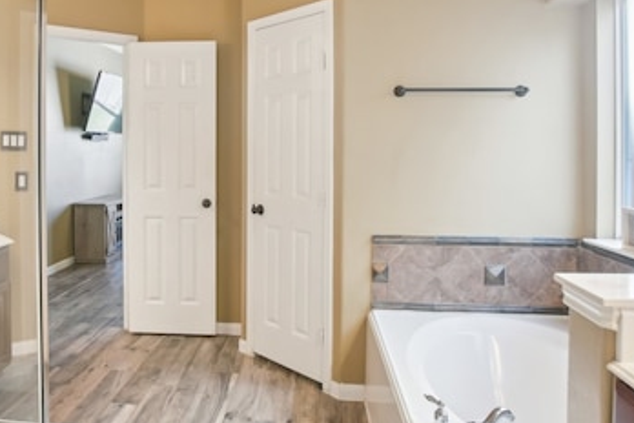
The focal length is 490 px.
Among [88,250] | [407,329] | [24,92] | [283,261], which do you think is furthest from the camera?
[88,250]

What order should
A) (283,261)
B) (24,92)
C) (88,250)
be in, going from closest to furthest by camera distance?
(24,92) < (283,261) < (88,250)

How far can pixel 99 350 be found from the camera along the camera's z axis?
3088 millimetres

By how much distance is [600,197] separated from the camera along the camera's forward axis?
256 centimetres

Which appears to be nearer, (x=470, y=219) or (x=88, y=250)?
(x=470, y=219)

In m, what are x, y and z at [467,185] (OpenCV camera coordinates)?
(0.76, -0.15, 2.65)

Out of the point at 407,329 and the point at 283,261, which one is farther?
the point at 283,261

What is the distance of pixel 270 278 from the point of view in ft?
9.88

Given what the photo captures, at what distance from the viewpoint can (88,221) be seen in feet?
17.1

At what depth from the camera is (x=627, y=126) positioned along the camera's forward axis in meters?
2.46

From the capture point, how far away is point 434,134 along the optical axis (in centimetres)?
262

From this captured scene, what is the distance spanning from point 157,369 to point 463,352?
1.70 meters

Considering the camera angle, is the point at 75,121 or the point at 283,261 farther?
the point at 75,121

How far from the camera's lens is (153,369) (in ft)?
9.48

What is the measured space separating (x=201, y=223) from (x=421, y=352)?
1.76 m

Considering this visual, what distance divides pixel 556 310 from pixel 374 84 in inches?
58.3

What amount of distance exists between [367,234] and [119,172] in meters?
5.00

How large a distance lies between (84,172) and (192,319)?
10.2 ft

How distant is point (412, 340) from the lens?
2.34m

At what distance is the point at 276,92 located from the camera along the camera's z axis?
9.36 ft

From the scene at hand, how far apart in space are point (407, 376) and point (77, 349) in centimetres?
222

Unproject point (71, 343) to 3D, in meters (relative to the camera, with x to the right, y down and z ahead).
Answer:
(-1.65, 0.88, 3.17)

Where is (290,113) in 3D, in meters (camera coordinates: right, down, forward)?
(-0.16, -0.57, 2.79)
